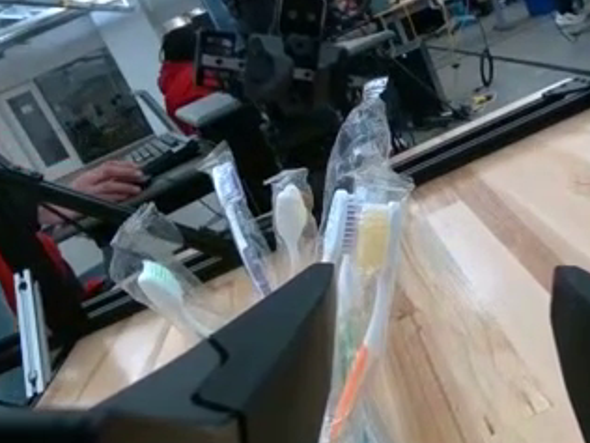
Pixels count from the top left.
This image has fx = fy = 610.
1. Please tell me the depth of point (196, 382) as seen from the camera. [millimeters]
about 68 millimetres
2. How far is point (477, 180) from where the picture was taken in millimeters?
about 684 millimetres
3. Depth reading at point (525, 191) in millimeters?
about 596 millimetres
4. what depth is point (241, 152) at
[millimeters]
about 1226 millimetres
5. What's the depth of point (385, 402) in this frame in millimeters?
about 406 millimetres
